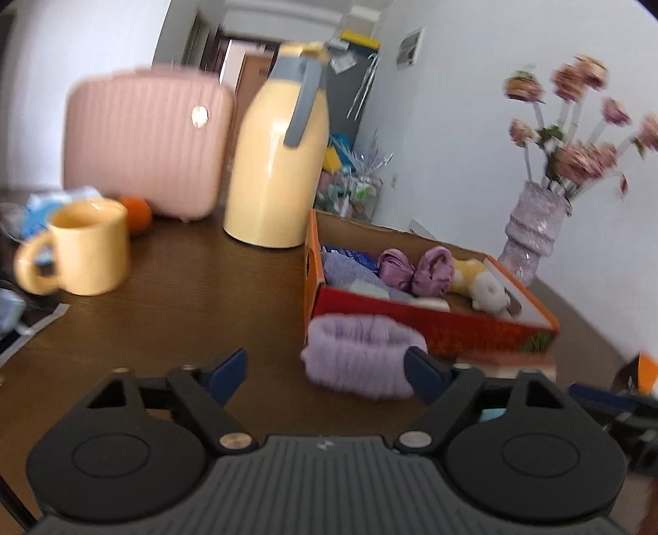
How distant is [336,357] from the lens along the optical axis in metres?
0.23

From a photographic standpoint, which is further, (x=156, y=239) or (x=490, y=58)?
(x=490, y=58)

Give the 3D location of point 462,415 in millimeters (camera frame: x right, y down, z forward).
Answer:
(36, 37, 69)

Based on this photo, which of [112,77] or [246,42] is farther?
[246,42]

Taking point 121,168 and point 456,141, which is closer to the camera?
point 121,168

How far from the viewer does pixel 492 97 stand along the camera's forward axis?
3.356ft

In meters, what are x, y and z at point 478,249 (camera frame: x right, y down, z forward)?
(0.590, -0.102, 1.101)

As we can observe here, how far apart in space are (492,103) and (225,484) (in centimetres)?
145.1

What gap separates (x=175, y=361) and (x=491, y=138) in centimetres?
131.2

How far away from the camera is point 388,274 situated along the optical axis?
41.9 cm

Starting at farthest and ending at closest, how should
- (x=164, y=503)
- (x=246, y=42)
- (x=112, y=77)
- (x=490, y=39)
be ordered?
1. (x=246, y=42)
2. (x=490, y=39)
3. (x=112, y=77)
4. (x=164, y=503)

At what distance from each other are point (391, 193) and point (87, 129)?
1.81 metres

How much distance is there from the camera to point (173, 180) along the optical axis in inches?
16.53

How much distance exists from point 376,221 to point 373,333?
191.7cm

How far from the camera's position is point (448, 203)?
1.32m

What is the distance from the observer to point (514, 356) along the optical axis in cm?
24.2

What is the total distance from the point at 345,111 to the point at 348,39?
83.7cm

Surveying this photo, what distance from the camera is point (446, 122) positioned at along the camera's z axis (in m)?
1.38

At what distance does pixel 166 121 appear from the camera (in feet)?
1.21

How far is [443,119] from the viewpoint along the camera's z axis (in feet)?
4.60

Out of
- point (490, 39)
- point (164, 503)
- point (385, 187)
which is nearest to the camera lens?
point (164, 503)

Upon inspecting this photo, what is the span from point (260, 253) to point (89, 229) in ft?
0.82

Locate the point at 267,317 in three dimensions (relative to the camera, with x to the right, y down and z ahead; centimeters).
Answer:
(-6.2, 4.3, 31.5)
